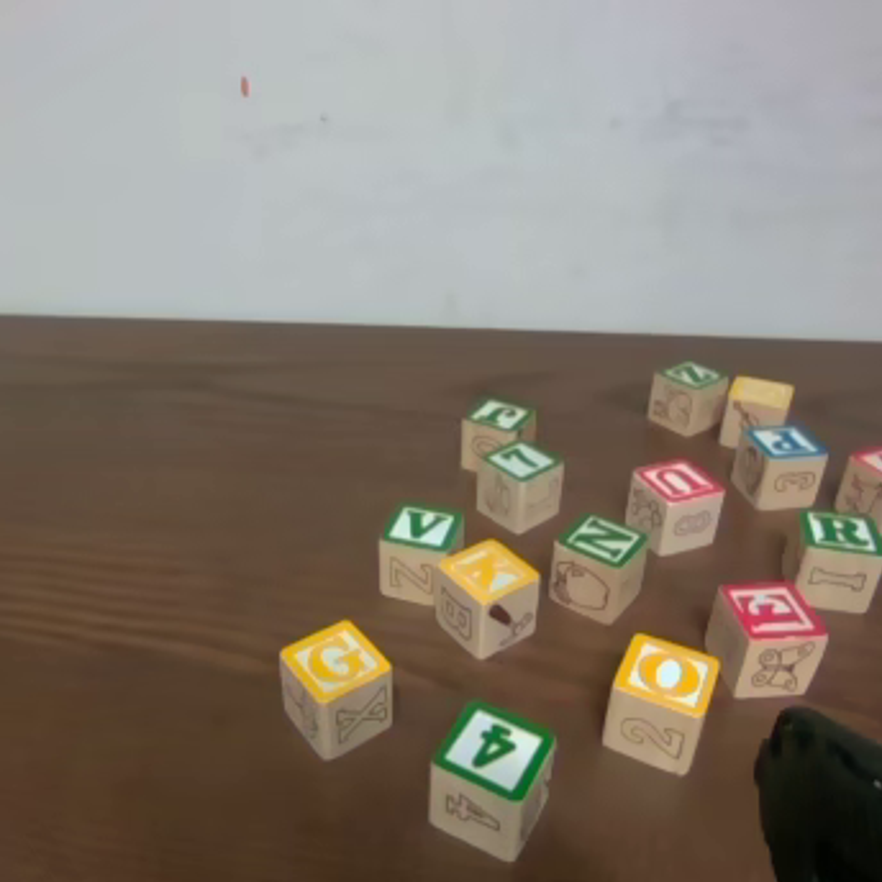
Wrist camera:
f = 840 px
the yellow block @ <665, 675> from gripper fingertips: 21.7 centimeters.
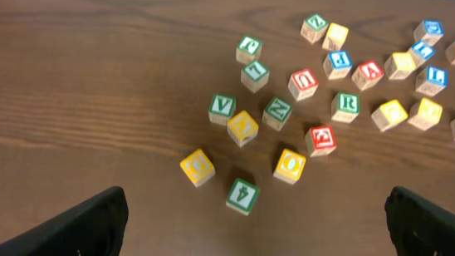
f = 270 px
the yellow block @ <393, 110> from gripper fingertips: 33.9 centimeters.
